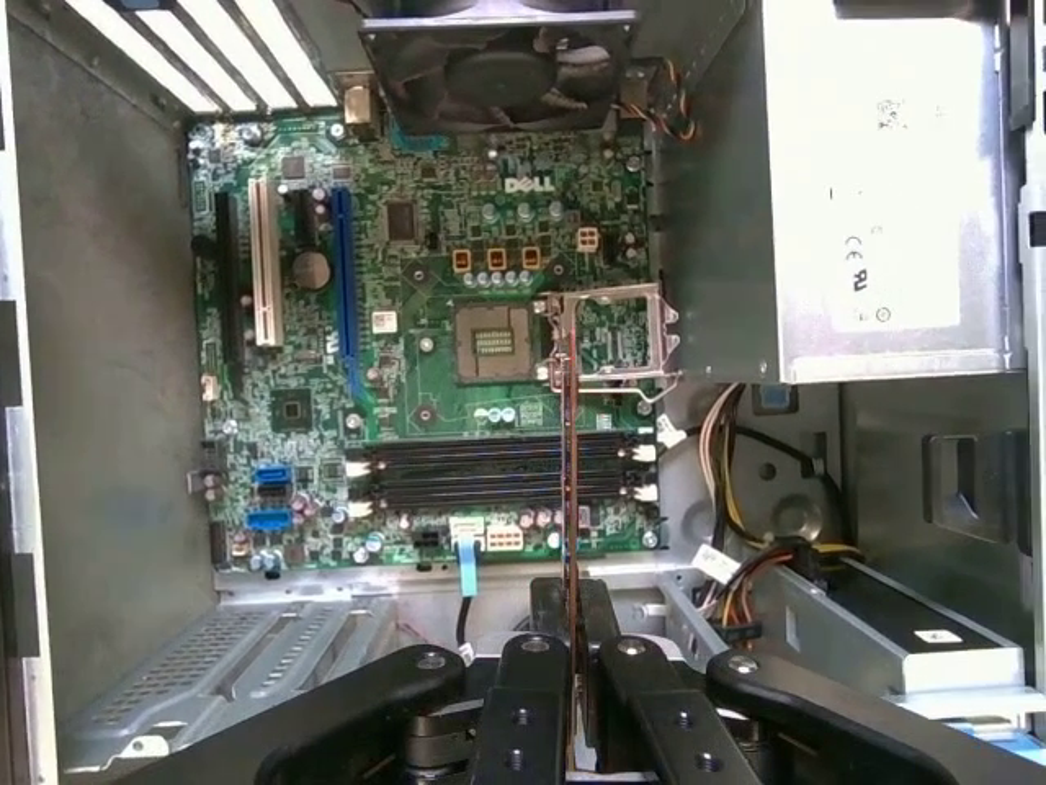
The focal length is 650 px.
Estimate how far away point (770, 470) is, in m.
0.365
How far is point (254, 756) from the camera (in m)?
0.083
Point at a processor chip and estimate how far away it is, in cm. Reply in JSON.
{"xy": [492, 334], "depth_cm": 34.7}
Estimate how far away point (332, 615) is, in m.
0.334
